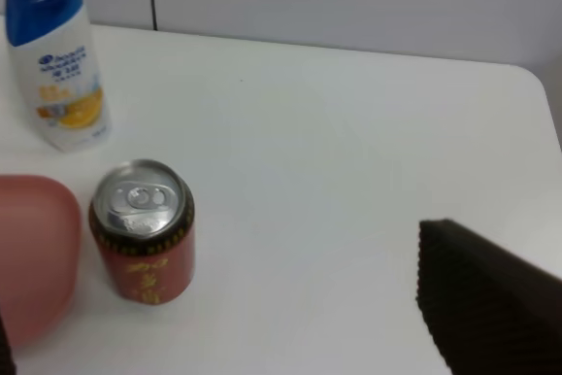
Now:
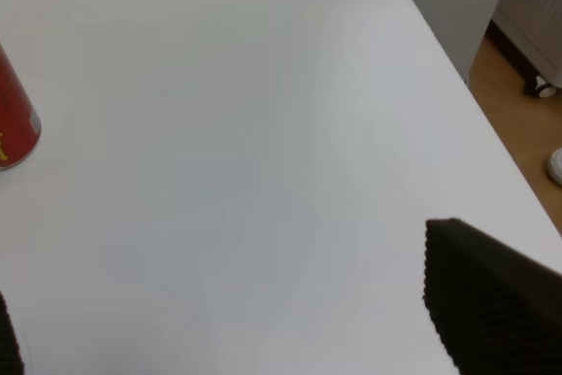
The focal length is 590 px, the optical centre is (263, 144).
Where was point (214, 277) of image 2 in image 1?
out of view
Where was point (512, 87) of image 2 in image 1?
out of view
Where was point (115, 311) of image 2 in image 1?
out of view
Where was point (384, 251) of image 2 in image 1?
out of view
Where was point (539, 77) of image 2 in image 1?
out of view
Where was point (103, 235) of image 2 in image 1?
out of view
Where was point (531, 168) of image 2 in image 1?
out of view
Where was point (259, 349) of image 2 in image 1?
out of view
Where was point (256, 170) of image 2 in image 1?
out of view
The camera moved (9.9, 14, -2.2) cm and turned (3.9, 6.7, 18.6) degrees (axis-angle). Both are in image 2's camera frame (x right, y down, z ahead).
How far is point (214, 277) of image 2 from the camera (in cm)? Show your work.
Match in image 1: out of view, so can't triangulate
Depth by eye ≈ 34.5 cm
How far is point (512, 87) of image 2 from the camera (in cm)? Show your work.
Match in image 1: out of view, so can't triangulate
Depth by eye ≈ 134.7 cm
